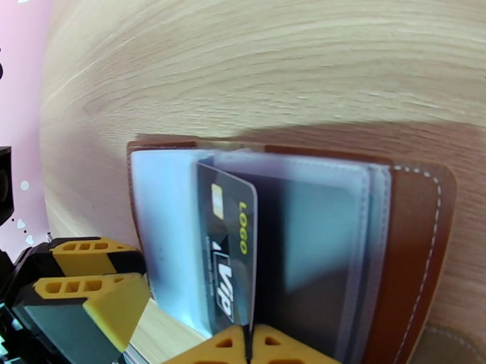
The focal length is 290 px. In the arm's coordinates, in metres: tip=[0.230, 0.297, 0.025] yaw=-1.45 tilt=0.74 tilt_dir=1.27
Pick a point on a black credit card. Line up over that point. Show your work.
Black credit card: at (229, 254)
Going straight down, the gripper lands at: (270, 323)
Offset right in the image ≈ -0.017 m
Offset up in the image ≈ 0.025 m
Image right, in the arm's axes = (cos(yaw), sin(yaw)) = (cos(-1.45), sin(-1.45)) = (0.121, -0.993)
Image up, in the arm's axes = (-sin(yaw), cos(yaw)) = (0.993, 0.121)
Move = offset right · image right + offset up · image up = -0.017 · (0.121, -0.993) + 0.025 · (0.993, 0.121) = (0.023, 0.020) m
Goal = tip + move = (0.230, 0.297) + (0.023, 0.020) = (0.253, 0.317) m
Distance to move = √(0.023² + 0.020²) = 0.030 m
Already lined up (within 0.02 m)? 0.030 ≥ 0.02, so no
